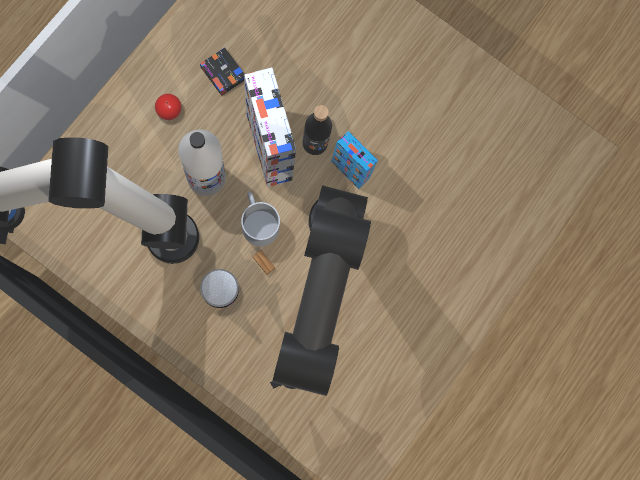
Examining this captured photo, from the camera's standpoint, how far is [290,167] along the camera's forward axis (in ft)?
6.600

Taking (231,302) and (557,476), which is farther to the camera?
(557,476)

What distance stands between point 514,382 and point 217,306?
1093 millimetres

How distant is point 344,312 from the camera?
209.2 centimetres

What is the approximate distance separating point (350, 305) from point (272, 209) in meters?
0.282

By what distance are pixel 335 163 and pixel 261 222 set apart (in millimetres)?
219

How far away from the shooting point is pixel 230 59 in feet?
7.063

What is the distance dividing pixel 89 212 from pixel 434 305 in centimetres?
81.5

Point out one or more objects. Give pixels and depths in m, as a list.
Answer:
- bottle [202, 162]: 1.874 m

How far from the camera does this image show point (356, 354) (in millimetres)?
2077

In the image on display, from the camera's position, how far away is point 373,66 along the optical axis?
2.201 meters

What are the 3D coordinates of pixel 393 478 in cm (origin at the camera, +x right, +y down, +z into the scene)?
(21.2, 68.9, 266.1)

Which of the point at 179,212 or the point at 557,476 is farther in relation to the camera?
the point at 557,476

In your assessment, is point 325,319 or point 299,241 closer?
point 325,319

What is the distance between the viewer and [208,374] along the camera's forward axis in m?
2.049

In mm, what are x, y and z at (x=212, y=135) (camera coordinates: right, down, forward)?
(-221, -215, 1896)

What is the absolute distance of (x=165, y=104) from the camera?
2094mm

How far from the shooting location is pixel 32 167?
1.558 meters
